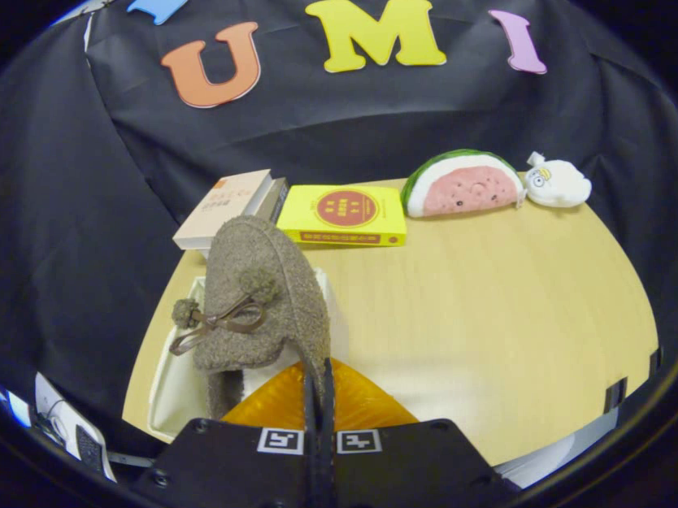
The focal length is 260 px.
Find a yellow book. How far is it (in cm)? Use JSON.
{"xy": [335, 214], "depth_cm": 54.8}
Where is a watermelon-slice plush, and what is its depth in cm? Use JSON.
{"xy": [465, 182], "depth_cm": 49.9}
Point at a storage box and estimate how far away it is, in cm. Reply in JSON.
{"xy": [180, 381], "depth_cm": 24.5}
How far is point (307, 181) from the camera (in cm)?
86.3
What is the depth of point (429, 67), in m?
0.551
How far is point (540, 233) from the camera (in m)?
0.465
